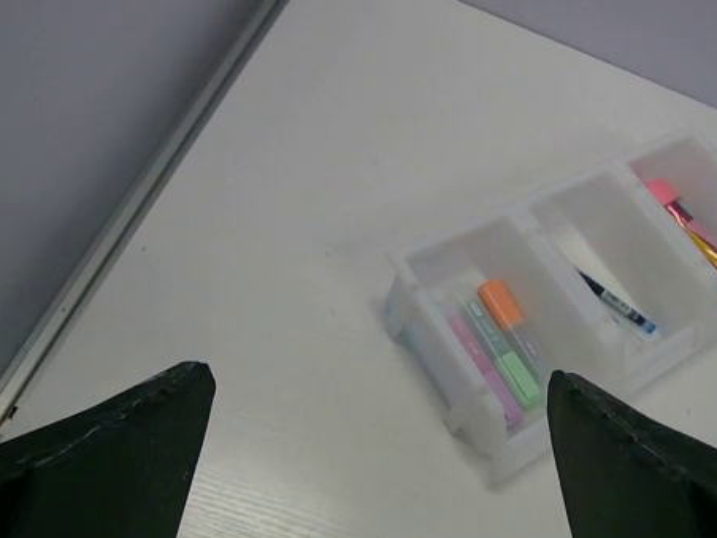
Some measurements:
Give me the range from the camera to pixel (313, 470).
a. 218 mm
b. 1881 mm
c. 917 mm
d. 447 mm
d. 447 mm
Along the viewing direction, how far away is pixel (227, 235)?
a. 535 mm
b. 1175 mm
a. 535 mm
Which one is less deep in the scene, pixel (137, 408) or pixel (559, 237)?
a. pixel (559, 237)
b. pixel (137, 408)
b. pixel (137, 408)
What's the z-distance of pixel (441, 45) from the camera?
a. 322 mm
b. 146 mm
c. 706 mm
c. 706 mm
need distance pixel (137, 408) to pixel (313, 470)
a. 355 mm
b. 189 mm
a. 355 mm
